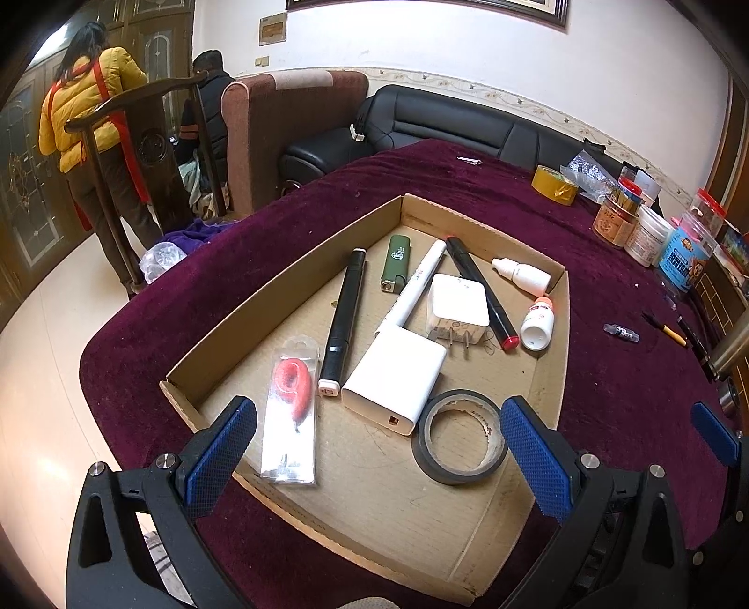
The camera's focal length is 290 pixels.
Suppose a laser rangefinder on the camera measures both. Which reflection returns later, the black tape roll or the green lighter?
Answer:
the green lighter
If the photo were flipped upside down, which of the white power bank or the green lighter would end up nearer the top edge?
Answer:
the white power bank
